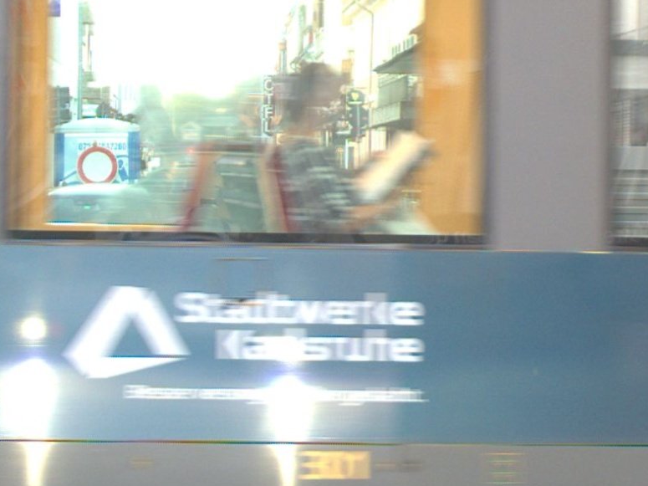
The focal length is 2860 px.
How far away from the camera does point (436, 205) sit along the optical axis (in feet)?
32.8

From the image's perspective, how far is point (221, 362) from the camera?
9.47 meters

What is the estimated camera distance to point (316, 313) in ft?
31.1

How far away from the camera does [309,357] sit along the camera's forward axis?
9440 mm

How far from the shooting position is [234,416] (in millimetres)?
9477

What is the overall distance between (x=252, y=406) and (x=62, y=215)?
89 cm

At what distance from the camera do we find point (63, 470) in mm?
9423

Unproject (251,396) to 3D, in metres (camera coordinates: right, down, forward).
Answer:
(-0.24, 0.50, 9.46)

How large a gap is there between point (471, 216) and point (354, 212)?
1.47ft

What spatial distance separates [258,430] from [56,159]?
111 cm

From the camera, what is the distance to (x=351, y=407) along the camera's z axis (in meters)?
9.51

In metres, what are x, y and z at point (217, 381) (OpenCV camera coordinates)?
(-0.35, 0.46, 9.47)

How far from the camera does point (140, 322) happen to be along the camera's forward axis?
9454 mm

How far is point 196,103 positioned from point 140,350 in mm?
836

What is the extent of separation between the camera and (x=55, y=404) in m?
9.43

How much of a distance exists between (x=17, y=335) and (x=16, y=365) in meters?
0.10

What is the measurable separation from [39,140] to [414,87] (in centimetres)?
126

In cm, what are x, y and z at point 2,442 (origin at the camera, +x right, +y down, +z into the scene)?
(-106, 65, 945)
